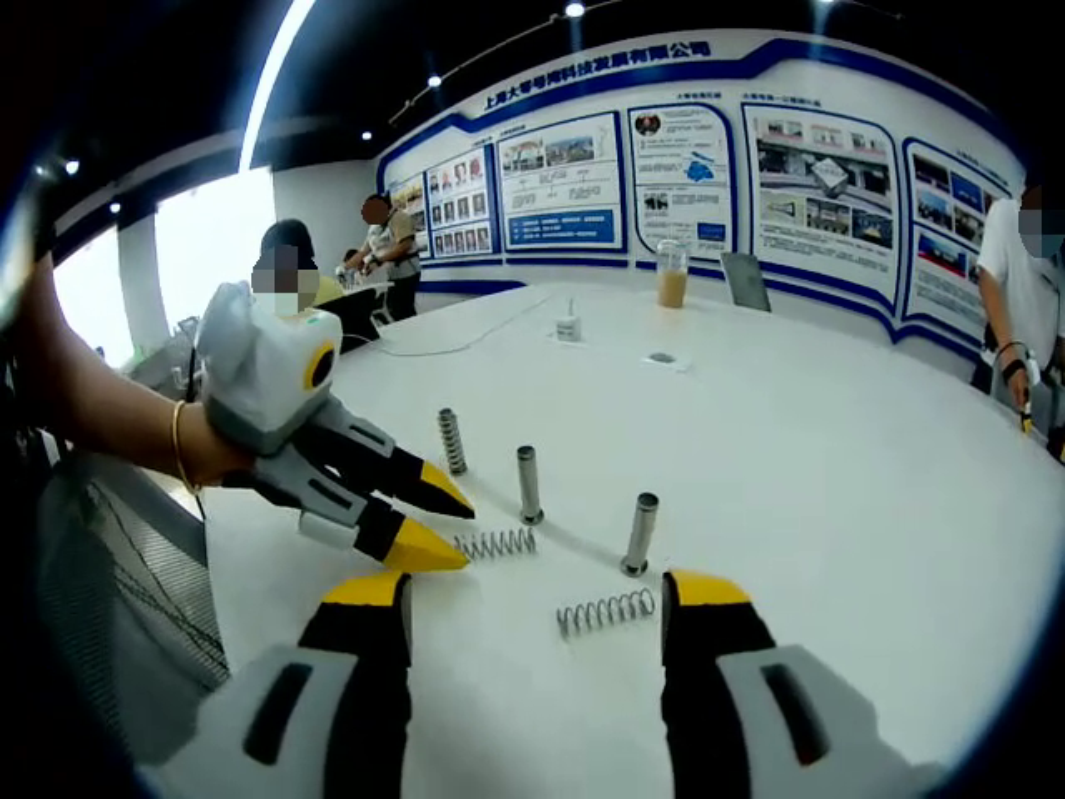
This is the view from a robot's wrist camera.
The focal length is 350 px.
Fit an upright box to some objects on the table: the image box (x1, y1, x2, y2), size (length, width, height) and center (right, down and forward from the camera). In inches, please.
- silver metal pin: [621, 493, 659, 576]; [0.5, 0.5, 2.3]; [2.3, 3.1, 6.9] in
- silver metal pin: [518, 444, 544, 526]; [0.6, 0.4, 2.2]; [-0.1, 2.3, 8.8] in

